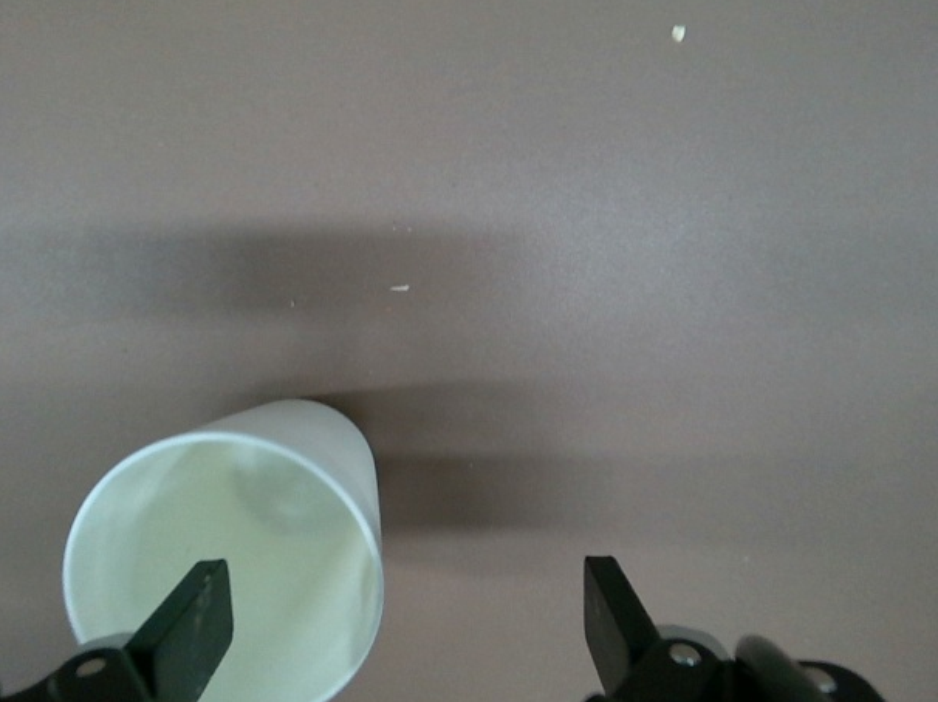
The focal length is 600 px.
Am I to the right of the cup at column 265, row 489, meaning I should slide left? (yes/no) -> Yes.
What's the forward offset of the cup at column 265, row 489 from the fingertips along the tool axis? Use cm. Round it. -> Roughly 6 centimeters.
